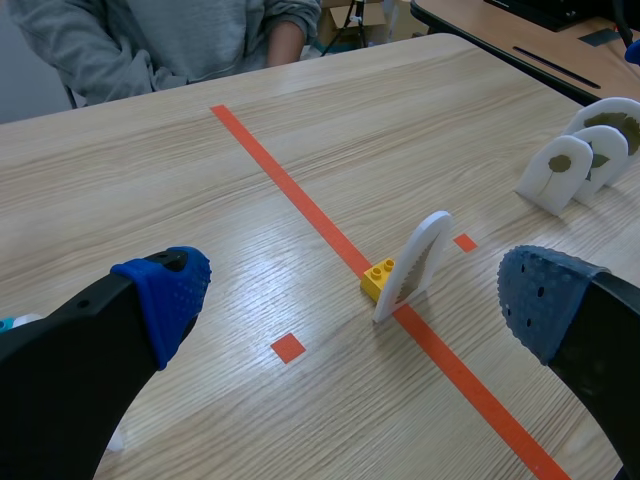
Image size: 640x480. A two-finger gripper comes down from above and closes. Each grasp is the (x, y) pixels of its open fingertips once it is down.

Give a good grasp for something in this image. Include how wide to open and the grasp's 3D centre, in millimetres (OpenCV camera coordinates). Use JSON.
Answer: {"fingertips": [[381, 274], [462, 224]], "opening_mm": 88, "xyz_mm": [74, -1, 288]}

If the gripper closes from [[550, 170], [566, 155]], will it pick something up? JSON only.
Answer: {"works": true}

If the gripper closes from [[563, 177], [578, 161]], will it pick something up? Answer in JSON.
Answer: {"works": true}

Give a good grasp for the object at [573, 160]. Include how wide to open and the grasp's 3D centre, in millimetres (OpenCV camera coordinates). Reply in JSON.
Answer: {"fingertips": [[533, 152], [591, 177]], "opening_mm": 64, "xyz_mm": [258, -91, 423]}

